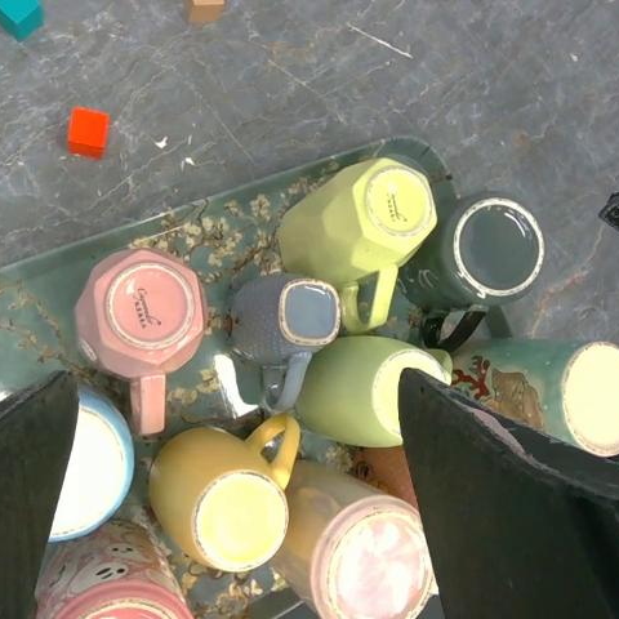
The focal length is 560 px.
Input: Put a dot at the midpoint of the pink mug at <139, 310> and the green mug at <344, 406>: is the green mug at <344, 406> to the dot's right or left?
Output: right
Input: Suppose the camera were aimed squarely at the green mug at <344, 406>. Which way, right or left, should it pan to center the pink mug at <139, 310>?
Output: left
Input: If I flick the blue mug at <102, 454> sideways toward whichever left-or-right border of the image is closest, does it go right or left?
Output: left
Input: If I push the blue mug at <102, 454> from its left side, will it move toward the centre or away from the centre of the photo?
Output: toward the centre
